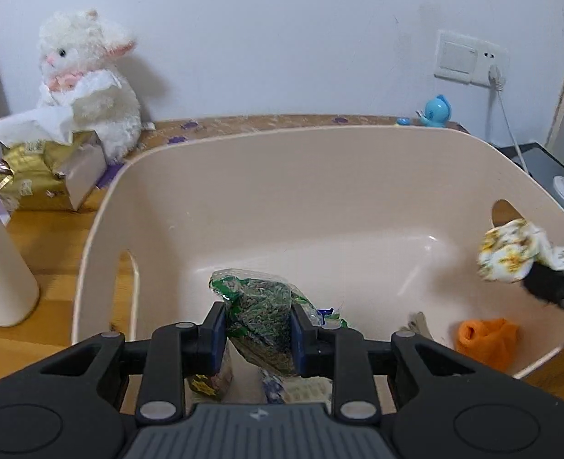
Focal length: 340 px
From this vantage point, how far off is the wall socket? I'd estimate 19.6 in.
what is distance between the white plush toy @ 88,80 and point 425,309 approx 17.9 in
At what distance from the camera does the beige tub @ 304,168 appear? The camera is 10.1 in from the beige tub @ 304,168.
